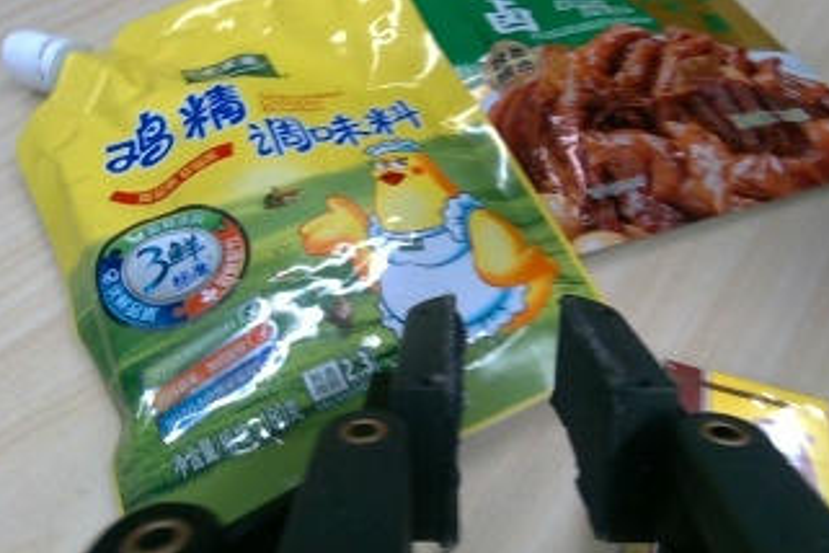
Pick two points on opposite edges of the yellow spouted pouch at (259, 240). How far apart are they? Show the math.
Actual size ≈ 14.2 cm
Edges: (76, 308), (505, 151)
Apparent size = √((505 - 76)² + (308 - 151)²) = 457 px
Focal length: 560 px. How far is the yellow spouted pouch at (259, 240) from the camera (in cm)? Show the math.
Depth = focal length × actual size / apparent size = 560 × 14.2 / 457 = 17.4 cm
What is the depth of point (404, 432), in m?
0.071
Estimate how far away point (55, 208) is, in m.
0.171
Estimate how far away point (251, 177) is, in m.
0.170
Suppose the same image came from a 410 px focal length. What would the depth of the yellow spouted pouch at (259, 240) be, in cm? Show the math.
Depth = focal length × actual size / apparent size = 410 × 14.2 / 457 = 12.7 cm
